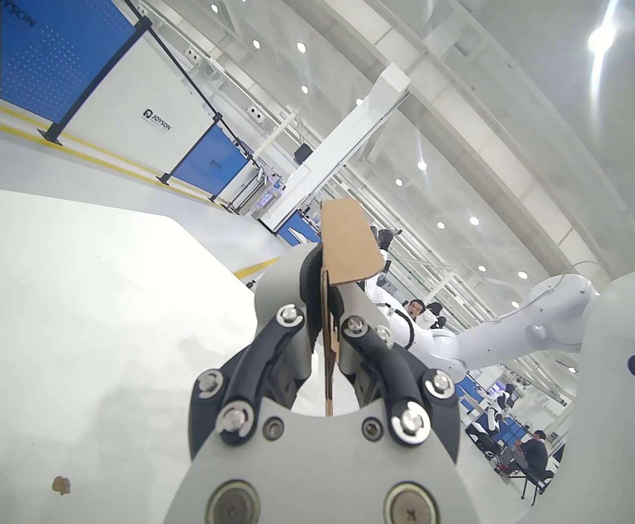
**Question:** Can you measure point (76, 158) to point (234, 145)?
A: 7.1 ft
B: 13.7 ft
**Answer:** A: 7.1 ft

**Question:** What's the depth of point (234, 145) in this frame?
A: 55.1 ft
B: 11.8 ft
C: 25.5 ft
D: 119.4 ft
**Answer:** B: 11.8 ft

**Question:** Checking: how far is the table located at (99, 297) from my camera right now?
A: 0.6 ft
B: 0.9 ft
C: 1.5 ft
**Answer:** B: 0.9 ft

